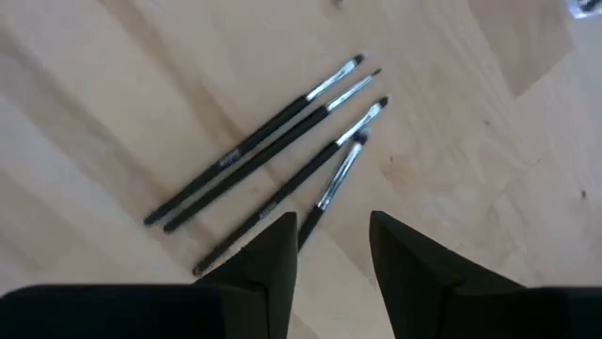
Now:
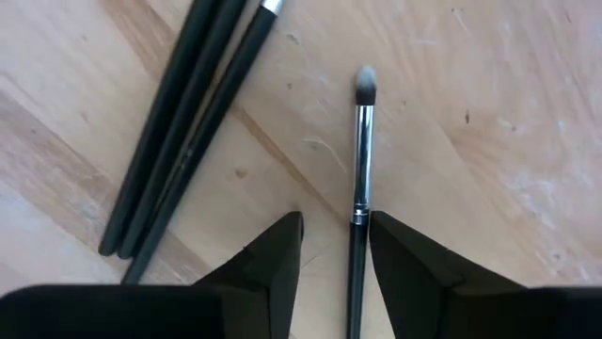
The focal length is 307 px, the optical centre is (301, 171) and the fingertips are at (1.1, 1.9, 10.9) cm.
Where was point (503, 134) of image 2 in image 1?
[413, 168]
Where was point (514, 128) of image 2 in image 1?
[420, 165]
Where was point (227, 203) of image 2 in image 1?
[239, 203]
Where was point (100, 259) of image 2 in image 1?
[145, 229]
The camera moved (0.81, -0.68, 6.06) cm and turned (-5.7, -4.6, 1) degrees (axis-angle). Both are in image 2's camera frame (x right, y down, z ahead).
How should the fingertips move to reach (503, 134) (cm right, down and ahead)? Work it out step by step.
Match in image 1: (413, 168)
Lens distortion: small
Without the rotation = (413, 168) rotated by (5.7, 4.6, -1) degrees = (442, 134)
Disparity in x = 442 - 503 = -61 px
Pixels from centre = 442 - 301 = 141 px
Depth = (focal length * move right - pixels from centre * move ahead) / disparity = (307 * 0.81 - 141 * 6.06) / (-61) = (248.67 - 854.46) / (-61) = -605.79 / (-61) = 9.9 cm
Right of the camera = (x - centre x) * depth / focal length = (503 - 301) * 9.9 / 307 = 6.5 cm
Down from the camera = (y - centre y) * depth / focal length = (134 - 171) * 9.9 / 307 = -1.2 cm
From the fingertips = (right, down, depth) - fingertips = (6.5, -1.2, 9.9) - (1.1, 1.9, 10.9) = (5.4, -3.1, -1.0) cm
Between the fingers? no
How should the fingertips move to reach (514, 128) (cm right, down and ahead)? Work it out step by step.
Match in image 1: (420, 165)
Lens distortion: small
Without the rotation = (420, 165) rotated by (5.7, 4.6, -1) degrees = (450, 131)
Disparity in x = 450 - 514 = -64 px
Pixels from centre = 450 - 301 = 149 px
Depth = (focal length * move right - pixels from centre * move ahead) / disparity = (307 * 0.81 - 149 * 6.06) / (-64) = (248.67 - 902.94) / (-64) = -654.27 / (-64) = 10.2 cm
Right of the camera = (x - centre x) * depth / focal length = (514 - 301) * 10.2 / 307 = 7.1 cm
Down from the camera = (y - centre y) * depth / focal length = (128 - 171) * 10.2 / 307 = -1.4 cm
From the fingertips = (right, down, depth) - fingertips = (7.1, -1.4, 10.2) - (1.1, 1.9, 10.9) = (6.0, -3.3, -0.7) cm
Between the fingers? no
